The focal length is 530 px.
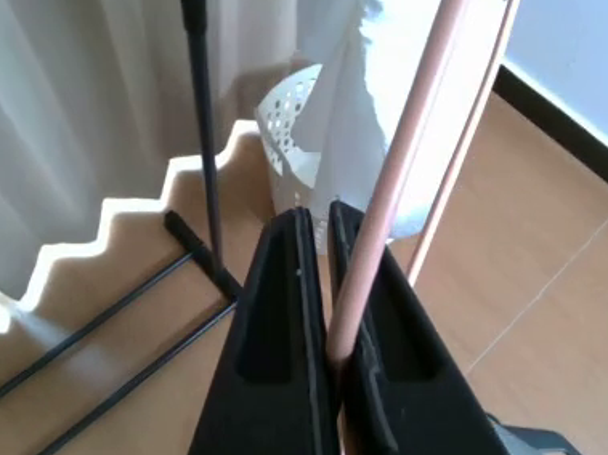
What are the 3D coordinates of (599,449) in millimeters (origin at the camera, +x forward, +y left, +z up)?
(1141, -633, -479)

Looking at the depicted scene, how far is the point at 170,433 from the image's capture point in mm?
1080

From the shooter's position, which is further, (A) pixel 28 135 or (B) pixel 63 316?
(B) pixel 63 316

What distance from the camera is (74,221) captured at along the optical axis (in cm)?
113.0

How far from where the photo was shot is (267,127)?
110.7 cm

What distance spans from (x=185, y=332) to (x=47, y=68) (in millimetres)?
619

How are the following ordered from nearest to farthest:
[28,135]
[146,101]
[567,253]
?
[28,135] → [146,101] → [567,253]

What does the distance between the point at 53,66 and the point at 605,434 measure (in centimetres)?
133.0

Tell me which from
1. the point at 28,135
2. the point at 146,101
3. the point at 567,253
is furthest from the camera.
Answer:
the point at 567,253

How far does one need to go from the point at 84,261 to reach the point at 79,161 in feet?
0.963

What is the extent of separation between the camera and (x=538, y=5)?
4.511 feet

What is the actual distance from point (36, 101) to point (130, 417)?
0.659 metres

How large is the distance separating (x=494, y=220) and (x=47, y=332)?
1149mm

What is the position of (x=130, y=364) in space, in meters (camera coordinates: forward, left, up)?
(1.141, 0.386, -0.304)

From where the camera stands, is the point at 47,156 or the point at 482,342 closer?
the point at 47,156

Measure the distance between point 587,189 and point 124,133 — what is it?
123.7 centimetres

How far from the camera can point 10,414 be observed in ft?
3.493

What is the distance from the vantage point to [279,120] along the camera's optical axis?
46.26 inches

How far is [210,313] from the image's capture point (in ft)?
3.974

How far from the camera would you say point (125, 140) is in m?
1.063

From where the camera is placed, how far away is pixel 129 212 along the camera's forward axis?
132.6 centimetres

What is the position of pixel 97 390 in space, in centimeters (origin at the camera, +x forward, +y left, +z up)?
(110.7, 45.0, -35.3)

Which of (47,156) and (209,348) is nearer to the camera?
(47,156)
